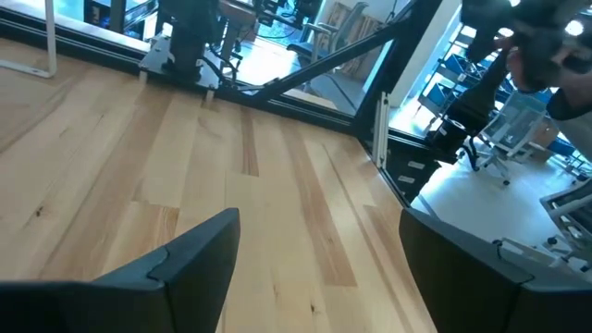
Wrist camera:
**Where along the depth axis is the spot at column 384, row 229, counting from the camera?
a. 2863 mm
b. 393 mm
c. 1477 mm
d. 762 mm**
b. 393 mm

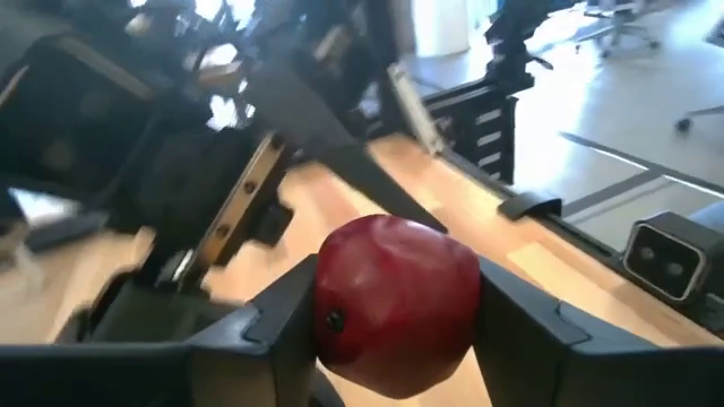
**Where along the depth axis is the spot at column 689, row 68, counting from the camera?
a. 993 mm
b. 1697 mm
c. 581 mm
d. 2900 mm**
d. 2900 mm

